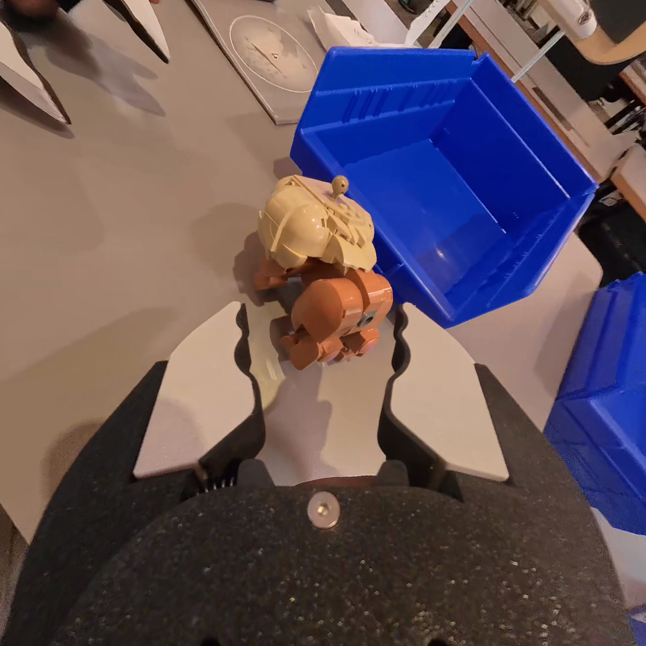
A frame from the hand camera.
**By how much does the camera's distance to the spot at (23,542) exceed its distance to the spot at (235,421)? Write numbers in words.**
Fifty-six millimetres.

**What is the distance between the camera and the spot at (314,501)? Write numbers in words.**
Fifty-one millimetres.

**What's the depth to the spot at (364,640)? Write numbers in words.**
Thirty-seven millimetres.

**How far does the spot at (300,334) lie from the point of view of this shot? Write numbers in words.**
One hundred seventy-nine millimetres.

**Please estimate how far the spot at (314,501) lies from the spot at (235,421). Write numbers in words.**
Twenty-nine millimetres.

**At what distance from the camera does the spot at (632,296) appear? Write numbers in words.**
Three hundred seventy-nine millimetres.

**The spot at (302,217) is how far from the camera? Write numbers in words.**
One hundred forty-five millimetres.

